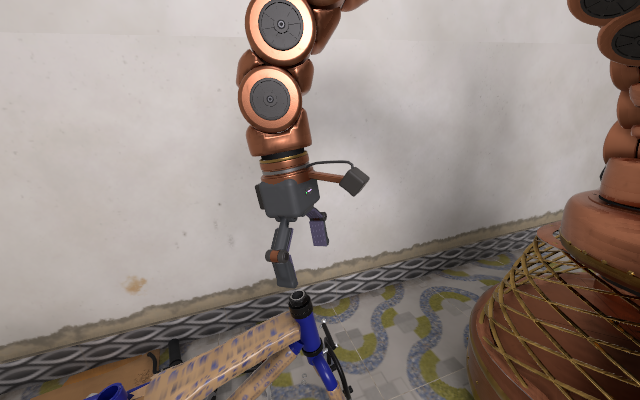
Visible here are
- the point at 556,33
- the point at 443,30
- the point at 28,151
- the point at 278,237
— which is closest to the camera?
the point at 278,237

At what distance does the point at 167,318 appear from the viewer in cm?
80.8

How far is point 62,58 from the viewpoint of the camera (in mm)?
594

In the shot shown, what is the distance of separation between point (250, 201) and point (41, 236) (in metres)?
0.534

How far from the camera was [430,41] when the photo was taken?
2.829ft

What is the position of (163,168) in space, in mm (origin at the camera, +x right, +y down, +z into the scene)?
(-439, -88, 709)

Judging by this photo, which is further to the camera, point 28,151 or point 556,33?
point 556,33

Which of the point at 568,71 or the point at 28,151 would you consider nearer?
the point at 28,151

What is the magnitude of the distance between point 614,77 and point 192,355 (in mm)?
1127

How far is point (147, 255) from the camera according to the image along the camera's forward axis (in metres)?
0.747

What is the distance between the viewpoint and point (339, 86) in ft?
2.638

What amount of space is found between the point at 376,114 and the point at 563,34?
0.902 metres

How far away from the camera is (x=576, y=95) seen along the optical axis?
1.131 meters

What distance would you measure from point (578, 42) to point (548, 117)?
31.6cm

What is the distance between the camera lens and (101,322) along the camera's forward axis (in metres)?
0.751

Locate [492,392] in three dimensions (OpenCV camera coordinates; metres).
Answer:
(0.340, 0.379, 0.498)

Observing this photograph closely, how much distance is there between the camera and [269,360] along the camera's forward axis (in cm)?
44.9

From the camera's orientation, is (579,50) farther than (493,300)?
Yes

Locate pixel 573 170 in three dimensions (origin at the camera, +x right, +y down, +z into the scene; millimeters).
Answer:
(1246, -145, 1242)

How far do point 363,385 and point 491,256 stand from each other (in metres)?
0.906

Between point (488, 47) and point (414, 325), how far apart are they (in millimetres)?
1031

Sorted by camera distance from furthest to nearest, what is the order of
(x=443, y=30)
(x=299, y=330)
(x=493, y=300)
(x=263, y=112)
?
(x=443, y=30), (x=493, y=300), (x=299, y=330), (x=263, y=112)

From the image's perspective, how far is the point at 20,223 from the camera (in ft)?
2.102
